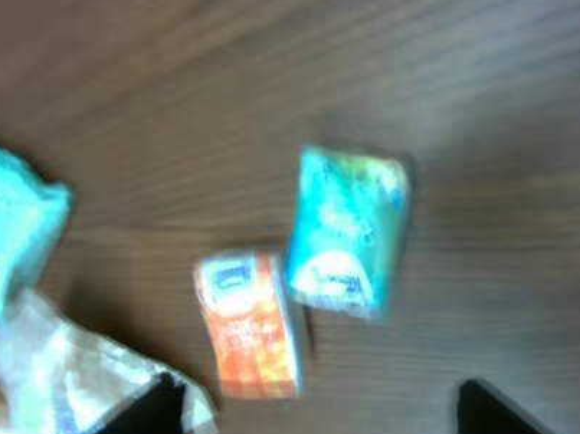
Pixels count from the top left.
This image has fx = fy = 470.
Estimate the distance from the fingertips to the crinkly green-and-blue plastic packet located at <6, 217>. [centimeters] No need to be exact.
29 centimeters

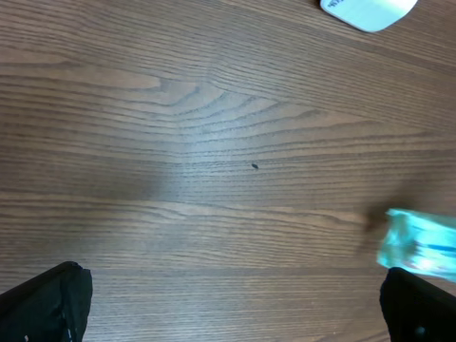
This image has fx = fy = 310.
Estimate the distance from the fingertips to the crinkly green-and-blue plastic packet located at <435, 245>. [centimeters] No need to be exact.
34 centimeters

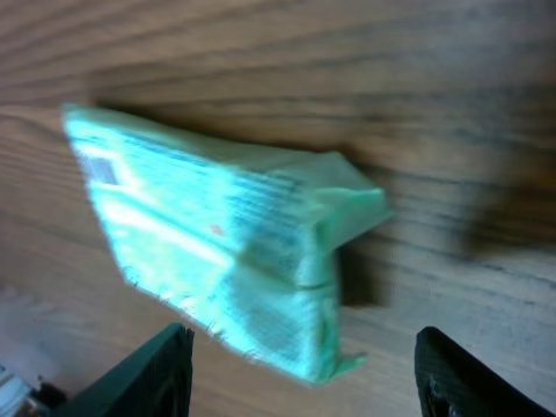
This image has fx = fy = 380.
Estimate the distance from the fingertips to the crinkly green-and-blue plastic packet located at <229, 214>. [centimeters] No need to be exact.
4 centimeters

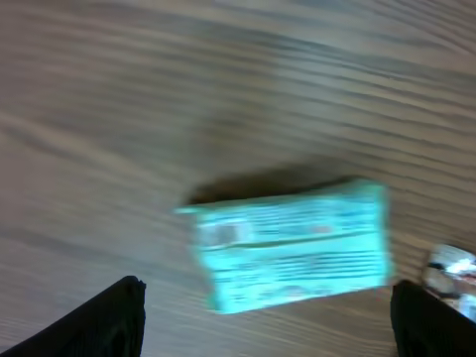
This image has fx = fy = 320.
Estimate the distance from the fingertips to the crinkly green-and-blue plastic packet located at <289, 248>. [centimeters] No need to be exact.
10 centimeters

